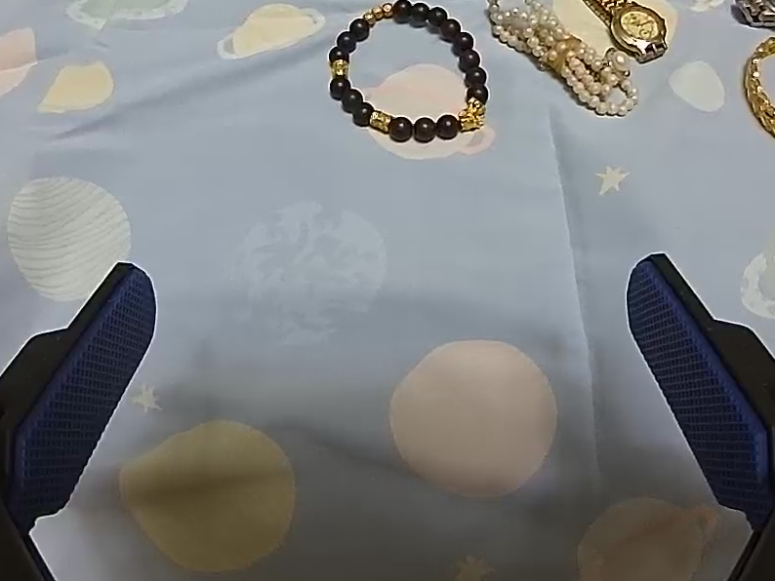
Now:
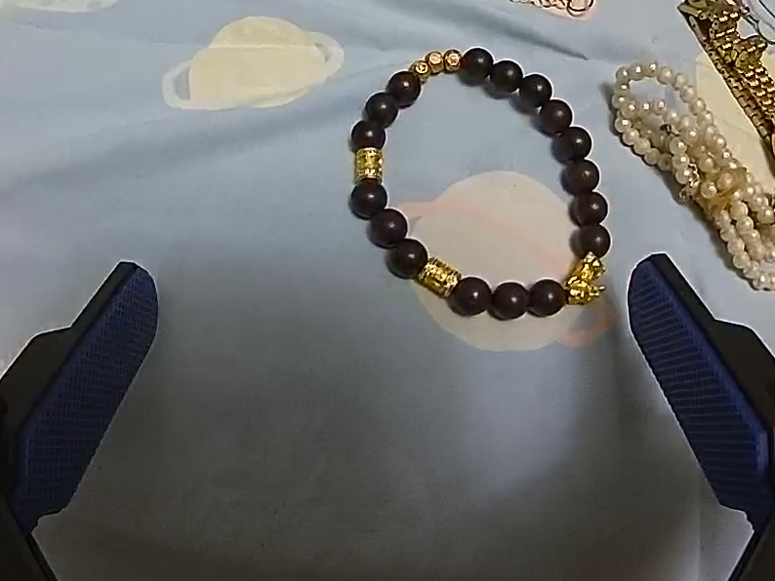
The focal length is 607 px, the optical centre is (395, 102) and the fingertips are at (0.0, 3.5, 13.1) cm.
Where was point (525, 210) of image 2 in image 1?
[435, 83]
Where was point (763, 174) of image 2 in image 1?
[603, 45]
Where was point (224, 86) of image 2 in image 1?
[254, 43]
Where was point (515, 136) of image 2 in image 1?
[429, 45]
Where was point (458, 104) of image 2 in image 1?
[393, 34]
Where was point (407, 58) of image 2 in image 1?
[361, 12]
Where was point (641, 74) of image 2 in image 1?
out of view
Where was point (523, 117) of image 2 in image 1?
[434, 35]
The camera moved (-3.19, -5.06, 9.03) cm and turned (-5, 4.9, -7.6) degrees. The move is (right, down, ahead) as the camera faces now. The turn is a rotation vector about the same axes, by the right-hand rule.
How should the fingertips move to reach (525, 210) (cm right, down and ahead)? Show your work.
Match in image 1: (435, 83)
Lens distortion: small
Corrected for the turn = (435, 83) rotated by (5, -4.9, 7.6) degrees = (389, 32)
Disparity in y = 32 − 210 = -178 px
Pixels from centre = 32 − 102 = -70 px
Depth = (focal length × move down − pixels from centre × move ahead) ÷ disparity = (607 × (-5.06) − (-70) × 9.03) ÷ (-178) = (-3071.42 − (-632.1)) ÷ (-178) = -2439.32 ÷ (-178) = 13.7 cm
Right of the camera = (x − centre x) × depth ÷ focal length = (525 − 395) × 13.7 ÷ 607 = 2.9 cm
Down from the camera = (y − centre y) × depth ÷ focal length = (210 − 102) × 13.7 ÷ 607 = 2.4 cm
From the fingertips = (right, down, depth) − fingertips = (2.9, 2.4, 13.7) − (0.0, 3.5, 13.1) = (2.9, -1.1, 0.6) cm
Between the fingers? maybe
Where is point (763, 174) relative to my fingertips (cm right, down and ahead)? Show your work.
Match in image 1: (603, 45)
Lens distortion: too large to triangulate
Depth ≈ 13.9 cm
Right of the camera ≈ 9.8 cm
Down from the camera ≈ 1.9 cm
From the fingertips = (right, down, depth) − fingertips = (9.8, 1.9, 13.9) − (0.0, 3.5, 13.1) = (9.8, -1.6, 0.8) cm
Between the fingers? no
